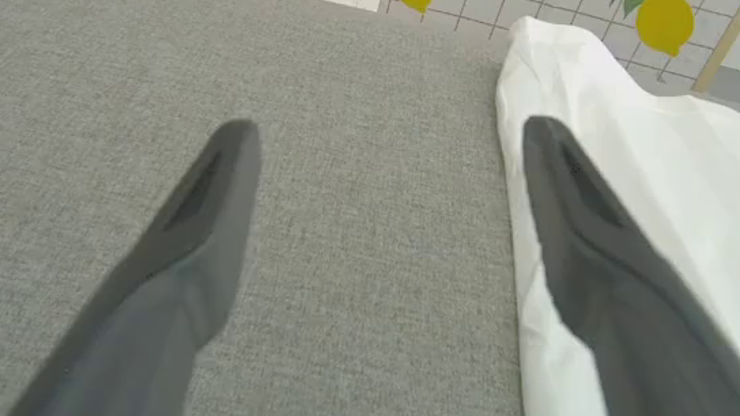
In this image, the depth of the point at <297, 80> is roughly 30.2 centimetres.
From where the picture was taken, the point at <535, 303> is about 22.4 centimetres away.
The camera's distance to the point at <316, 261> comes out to 22.9 centimetres.
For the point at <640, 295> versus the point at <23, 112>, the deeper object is the point at <23, 112>.
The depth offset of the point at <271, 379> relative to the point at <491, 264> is -4.6 centimetres.
